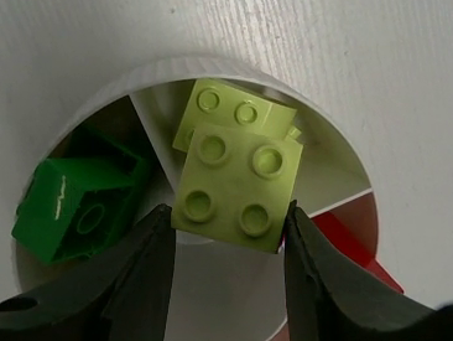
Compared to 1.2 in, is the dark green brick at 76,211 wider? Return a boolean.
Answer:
True
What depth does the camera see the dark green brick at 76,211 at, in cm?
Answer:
16.2 cm
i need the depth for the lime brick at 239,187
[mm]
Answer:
136 mm
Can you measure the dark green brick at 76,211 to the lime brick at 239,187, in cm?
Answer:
6.2 cm
